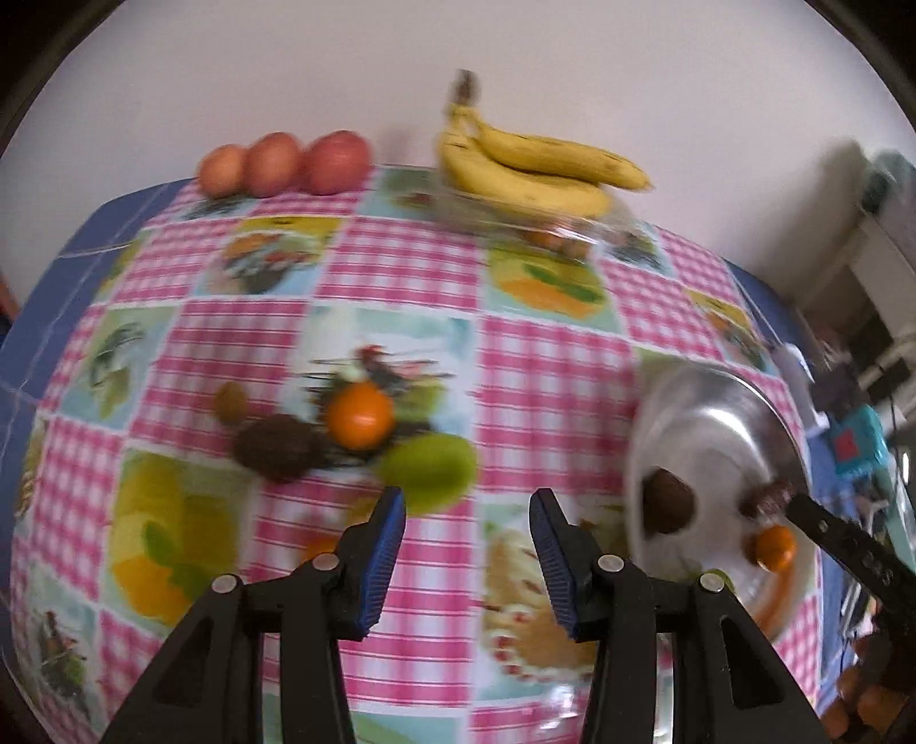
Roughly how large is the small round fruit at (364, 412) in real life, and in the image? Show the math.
Physical size ≈ 3.5 cm
Endpoints: (335, 442), (384, 394)
Apparent size = sqrt((384 - 335)^2 + (442 - 394)^2) = 69 px
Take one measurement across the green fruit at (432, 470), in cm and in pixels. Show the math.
Physical size ≈ 3.7 cm
Endpoints: (410, 438), (454, 502)
Apparent size = sqrt((454 - 410)^2 + (502 - 438)^2) = 78 px
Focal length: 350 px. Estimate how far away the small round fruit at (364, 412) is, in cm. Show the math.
Distance = focal length * physical size / apparent size = 350 * 3.5 / 69 = 17.8 cm
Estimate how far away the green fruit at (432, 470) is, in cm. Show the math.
Distance = focal length * physical size / apparent size = 350 * 3.7 / 78 = 16.6 cm
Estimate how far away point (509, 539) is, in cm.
18.2
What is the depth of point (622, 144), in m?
0.309
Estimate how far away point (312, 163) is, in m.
0.271
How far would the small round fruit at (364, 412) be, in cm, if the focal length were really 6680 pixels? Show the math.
Distance = focal length * physical size / apparent size = 6680 * 3.5 / 69 = 338.8 cm
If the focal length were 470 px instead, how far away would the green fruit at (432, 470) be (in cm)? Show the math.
Distance = focal length * physical size / apparent size = 470 * 3.7 / 78 = 22.3 cm
